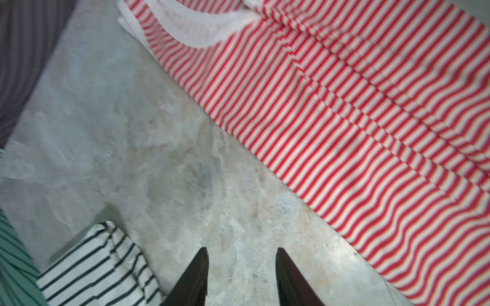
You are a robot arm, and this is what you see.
Question for the scene: gripper goes 68 mm ahead in its facing direction — is the striped cloth at pixel 347,88 still beyond it?
Options: No | Yes
=> Yes
Should the end effector go left or right so it's aligned with the striped cloth at pixel 347,88?
Options: left | right
=> right
Should the arm shift up or down, in the image from its camera, to be aimed at the striped cloth at pixel 347,88?
Options: up | down
=> up
